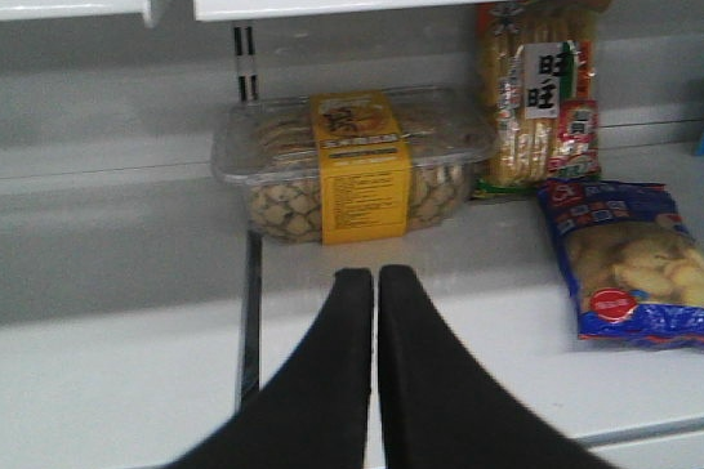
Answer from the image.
distance from the snack bag at pixel (535,43) to the yellow label at pixel (361,146) (m) ... 0.20
the yellow label width (m) ... 0.07
distance camera to the snack bag at pixel (535,43) (m) ... 0.59
